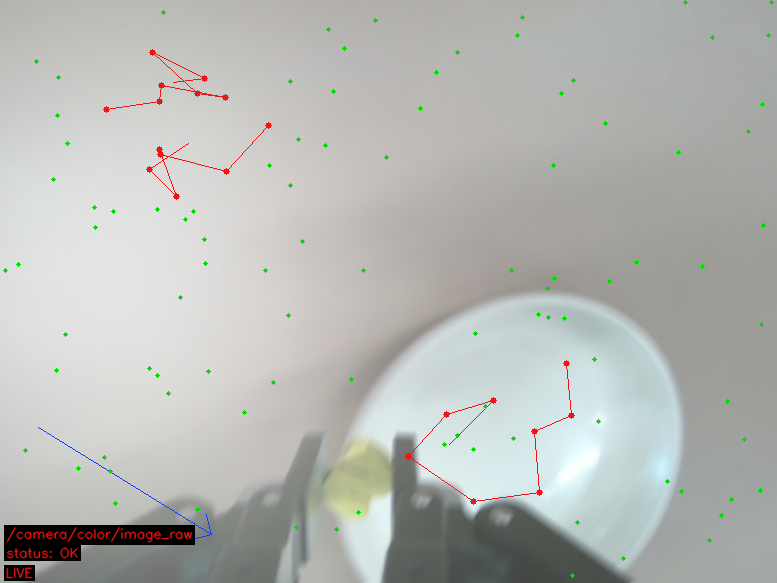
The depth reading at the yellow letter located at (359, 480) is 158 mm.
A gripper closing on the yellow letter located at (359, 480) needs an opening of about 20 mm.
